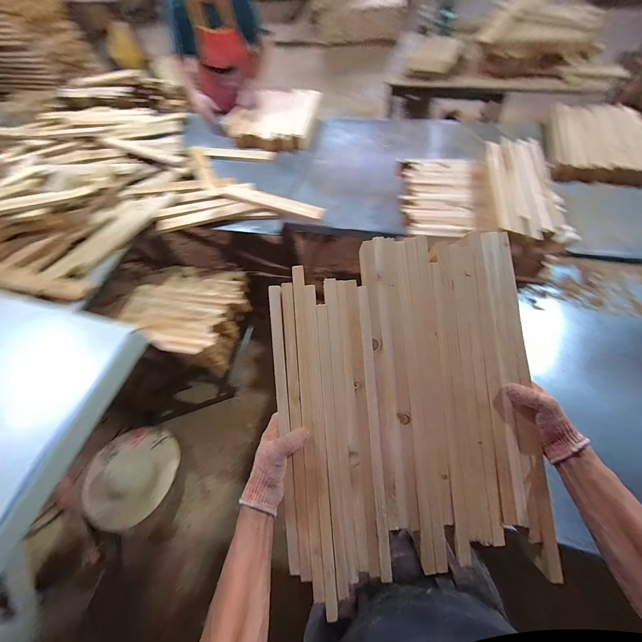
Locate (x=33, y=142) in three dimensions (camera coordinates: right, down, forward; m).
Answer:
(-1.608, -0.996, 1.537)

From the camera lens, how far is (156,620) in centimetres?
112.8

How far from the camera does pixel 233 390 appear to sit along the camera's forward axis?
156.6 centimetres

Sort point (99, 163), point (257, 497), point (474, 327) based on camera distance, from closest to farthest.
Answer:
point (257, 497)
point (474, 327)
point (99, 163)

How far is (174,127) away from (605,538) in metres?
2.32

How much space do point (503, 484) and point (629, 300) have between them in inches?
37.87

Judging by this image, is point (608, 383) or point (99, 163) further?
point (99, 163)

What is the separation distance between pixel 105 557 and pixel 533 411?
1.66 m

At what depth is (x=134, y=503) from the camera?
1201 mm

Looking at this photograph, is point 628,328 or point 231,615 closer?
point 231,615

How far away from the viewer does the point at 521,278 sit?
3.171ft

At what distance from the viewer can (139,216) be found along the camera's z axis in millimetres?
1254

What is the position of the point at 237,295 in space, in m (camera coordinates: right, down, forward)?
(-0.375, -0.115, 1.227)

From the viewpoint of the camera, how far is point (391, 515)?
0.47 metres

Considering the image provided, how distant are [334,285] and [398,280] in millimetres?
114

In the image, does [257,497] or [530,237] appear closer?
[257,497]

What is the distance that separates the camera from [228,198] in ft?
4.18

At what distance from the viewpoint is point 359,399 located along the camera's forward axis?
1.565ft

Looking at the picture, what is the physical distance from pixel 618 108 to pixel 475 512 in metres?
2.32

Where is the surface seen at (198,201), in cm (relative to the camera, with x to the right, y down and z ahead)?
(-57.8, -56.6, 130.1)

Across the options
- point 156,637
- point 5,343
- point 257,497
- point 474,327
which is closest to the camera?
point 257,497

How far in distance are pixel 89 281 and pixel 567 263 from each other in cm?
177.1

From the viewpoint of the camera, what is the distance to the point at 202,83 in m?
1.62
